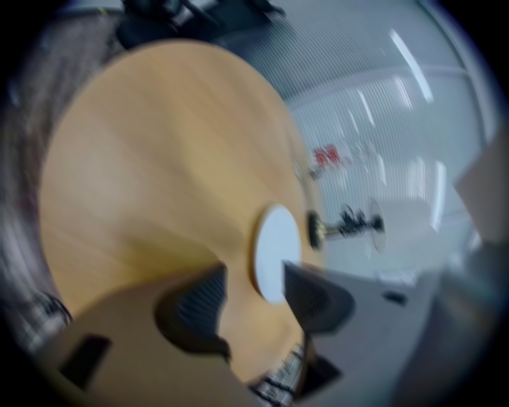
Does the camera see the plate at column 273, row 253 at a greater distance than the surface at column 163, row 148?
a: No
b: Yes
b
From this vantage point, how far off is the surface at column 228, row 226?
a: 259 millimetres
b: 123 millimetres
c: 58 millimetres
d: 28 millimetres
b
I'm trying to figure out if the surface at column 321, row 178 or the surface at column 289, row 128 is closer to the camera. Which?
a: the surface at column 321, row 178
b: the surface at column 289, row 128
b
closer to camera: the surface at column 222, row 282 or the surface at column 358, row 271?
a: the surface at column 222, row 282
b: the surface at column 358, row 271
a
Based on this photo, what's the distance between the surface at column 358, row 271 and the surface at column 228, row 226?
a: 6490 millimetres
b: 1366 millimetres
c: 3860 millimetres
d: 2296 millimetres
b
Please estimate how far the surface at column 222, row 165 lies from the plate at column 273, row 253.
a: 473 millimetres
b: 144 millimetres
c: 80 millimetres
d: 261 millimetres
b
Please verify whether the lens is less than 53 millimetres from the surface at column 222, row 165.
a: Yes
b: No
b
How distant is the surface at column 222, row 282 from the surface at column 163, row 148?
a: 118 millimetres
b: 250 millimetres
a
